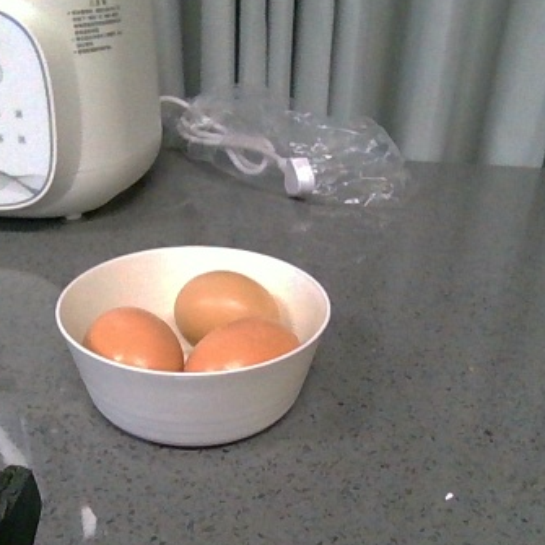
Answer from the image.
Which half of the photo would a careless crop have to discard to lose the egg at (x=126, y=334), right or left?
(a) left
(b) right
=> a
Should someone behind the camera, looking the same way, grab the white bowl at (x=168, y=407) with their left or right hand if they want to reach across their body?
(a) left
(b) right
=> b
